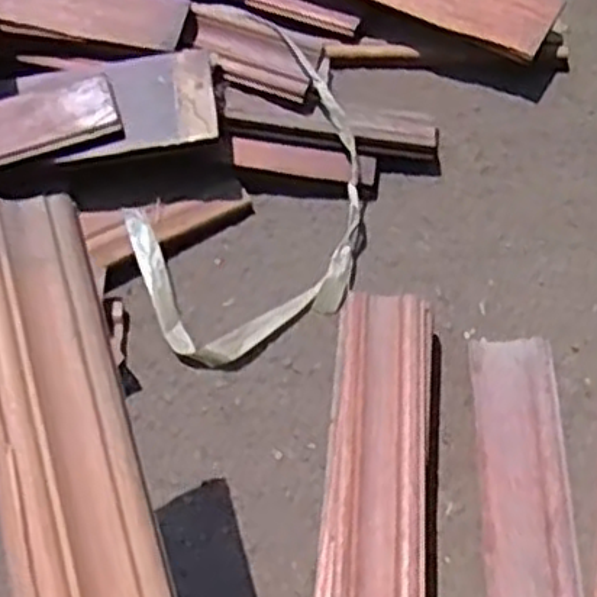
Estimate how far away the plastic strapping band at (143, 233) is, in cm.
77.6
